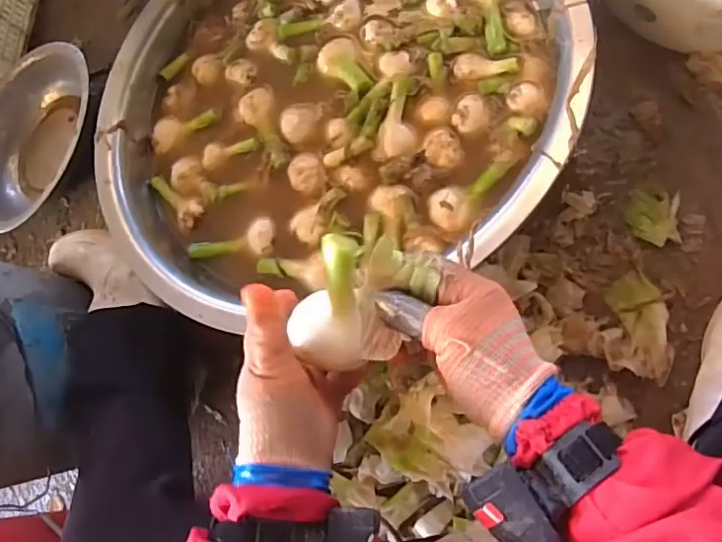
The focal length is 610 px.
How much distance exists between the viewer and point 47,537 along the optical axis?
69.0 cm

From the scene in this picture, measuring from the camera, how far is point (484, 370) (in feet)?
1.165

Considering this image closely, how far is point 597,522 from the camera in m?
0.302

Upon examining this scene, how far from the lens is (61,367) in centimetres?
66.5

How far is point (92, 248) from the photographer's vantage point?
0.802 m

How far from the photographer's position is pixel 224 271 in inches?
26.74

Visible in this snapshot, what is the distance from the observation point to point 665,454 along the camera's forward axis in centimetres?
31.6

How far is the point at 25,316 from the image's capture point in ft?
2.102
